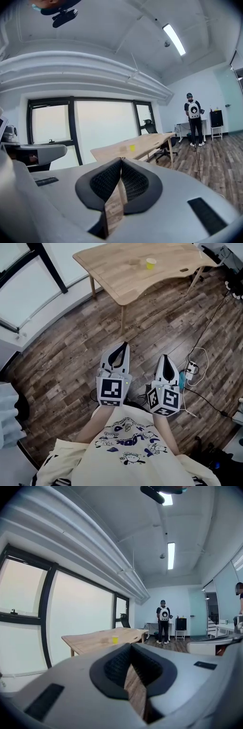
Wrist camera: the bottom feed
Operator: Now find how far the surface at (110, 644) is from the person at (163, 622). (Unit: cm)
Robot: 216 centimetres
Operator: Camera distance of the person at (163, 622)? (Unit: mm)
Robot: 2190 millimetres
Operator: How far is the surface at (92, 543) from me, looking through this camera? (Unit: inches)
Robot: 29 inches
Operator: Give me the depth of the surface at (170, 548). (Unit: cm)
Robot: 127 centimetres
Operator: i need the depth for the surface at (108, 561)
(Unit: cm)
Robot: 112 centimetres
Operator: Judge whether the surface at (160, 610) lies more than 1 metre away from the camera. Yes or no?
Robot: Yes
